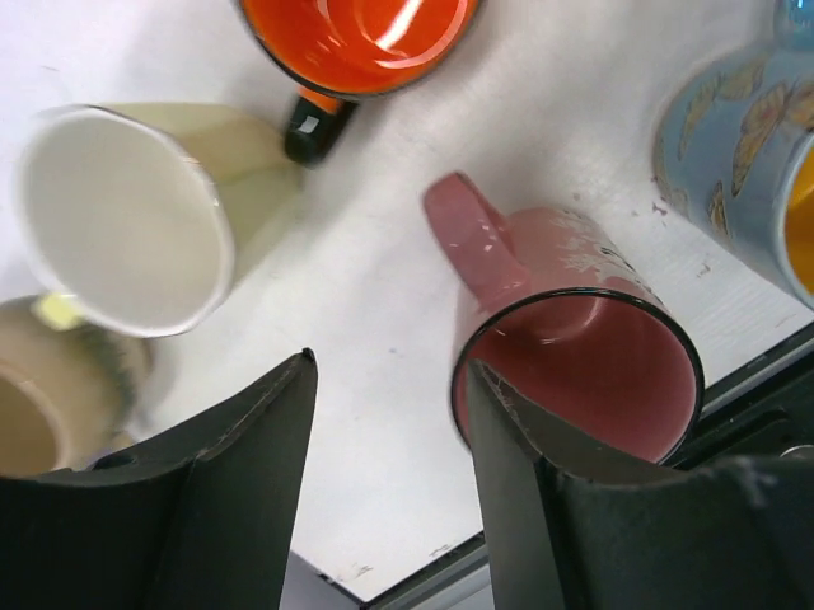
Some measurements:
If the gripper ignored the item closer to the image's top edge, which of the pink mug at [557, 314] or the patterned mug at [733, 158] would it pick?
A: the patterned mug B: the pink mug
B
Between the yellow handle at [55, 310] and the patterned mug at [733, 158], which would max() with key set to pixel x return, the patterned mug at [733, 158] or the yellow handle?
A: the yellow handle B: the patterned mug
B
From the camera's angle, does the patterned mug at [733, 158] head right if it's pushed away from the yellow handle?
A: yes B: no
A
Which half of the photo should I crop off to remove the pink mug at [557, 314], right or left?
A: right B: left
A
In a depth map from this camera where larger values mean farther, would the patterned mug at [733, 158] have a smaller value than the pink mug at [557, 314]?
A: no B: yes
B
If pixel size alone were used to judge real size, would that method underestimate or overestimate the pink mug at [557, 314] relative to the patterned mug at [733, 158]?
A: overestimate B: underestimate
B
